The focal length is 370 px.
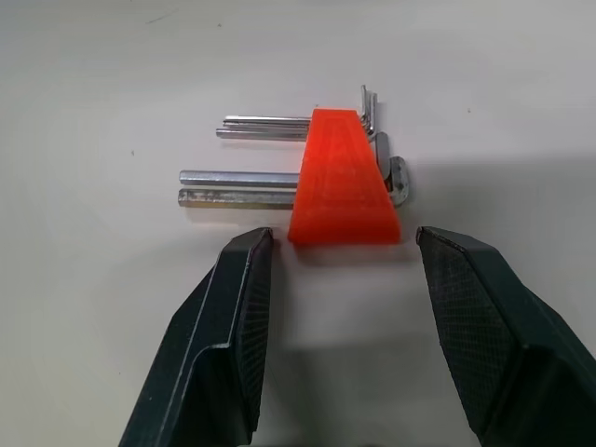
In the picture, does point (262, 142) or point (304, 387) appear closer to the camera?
point (304, 387)

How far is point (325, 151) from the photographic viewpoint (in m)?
0.102

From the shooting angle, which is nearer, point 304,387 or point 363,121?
point 304,387

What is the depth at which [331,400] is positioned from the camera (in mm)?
86

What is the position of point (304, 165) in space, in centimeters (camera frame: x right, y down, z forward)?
(0.3, -1.6, 10.0)

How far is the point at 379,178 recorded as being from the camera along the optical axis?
0.320ft

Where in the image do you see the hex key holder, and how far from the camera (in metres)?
(344,180), 0.097 metres

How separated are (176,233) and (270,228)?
0.027 meters

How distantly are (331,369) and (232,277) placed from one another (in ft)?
0.123

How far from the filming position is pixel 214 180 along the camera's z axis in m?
0.110

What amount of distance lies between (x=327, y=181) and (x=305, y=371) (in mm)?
48

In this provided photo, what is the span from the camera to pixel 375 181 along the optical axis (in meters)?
0.097

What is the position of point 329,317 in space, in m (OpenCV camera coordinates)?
(0.009, 0.025, 0.096)

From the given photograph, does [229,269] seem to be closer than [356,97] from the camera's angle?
Yes

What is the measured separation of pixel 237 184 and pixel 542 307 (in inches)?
3.17

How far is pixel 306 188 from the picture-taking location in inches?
3.80

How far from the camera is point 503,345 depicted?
0.201 ft

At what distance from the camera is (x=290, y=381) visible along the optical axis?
0.088 meters
